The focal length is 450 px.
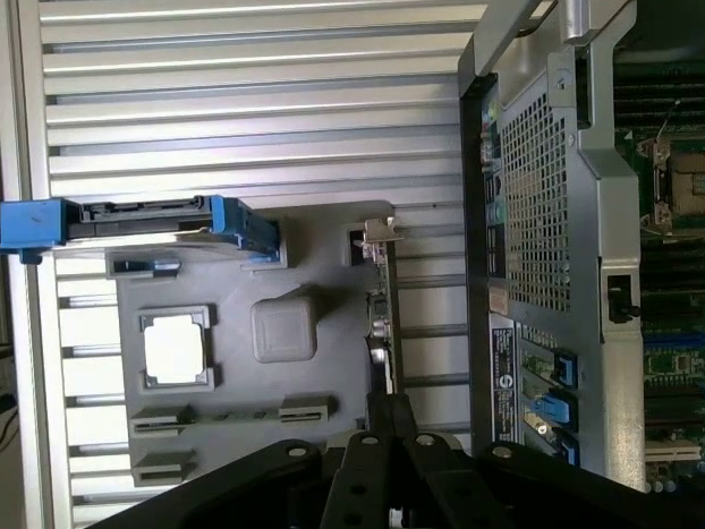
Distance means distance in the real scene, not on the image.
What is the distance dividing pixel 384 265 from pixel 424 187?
10.7 cm

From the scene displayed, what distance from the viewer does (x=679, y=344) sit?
0.33 metres

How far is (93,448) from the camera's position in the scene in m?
0.35

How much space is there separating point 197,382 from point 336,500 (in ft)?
0.93

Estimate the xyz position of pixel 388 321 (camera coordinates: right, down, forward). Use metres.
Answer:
(0.022, 0.035, 0.272)

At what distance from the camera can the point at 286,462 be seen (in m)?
0.10

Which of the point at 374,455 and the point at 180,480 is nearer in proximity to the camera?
the point at 374,455

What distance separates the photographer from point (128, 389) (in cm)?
34.4

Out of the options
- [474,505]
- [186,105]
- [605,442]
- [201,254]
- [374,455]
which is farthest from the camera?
[186,105]

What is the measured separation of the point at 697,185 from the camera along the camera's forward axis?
32.7 centimetres

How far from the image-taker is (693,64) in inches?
12.85

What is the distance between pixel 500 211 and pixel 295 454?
0.25 metres

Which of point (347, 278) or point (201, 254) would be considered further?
point (347, 278)

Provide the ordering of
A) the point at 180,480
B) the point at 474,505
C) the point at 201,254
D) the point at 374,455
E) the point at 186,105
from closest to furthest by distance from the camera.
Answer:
1. the point at 474,505
2. the point at 374,455
3. the point at 201,254
4. the point at 180,480
5. the point at 186,105

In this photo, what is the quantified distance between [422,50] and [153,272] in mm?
267

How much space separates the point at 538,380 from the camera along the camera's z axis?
0.30 meters

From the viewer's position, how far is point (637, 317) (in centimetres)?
18.0

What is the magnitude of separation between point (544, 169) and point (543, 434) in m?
0.17

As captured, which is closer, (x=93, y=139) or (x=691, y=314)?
(x=691, y=314)

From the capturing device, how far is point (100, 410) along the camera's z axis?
352 mm

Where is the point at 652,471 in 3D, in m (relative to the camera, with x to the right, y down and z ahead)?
(0.225, 0.156, 0.328)

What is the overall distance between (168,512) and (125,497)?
0.34m

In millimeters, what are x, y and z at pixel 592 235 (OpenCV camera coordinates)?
(100, -12, 185)
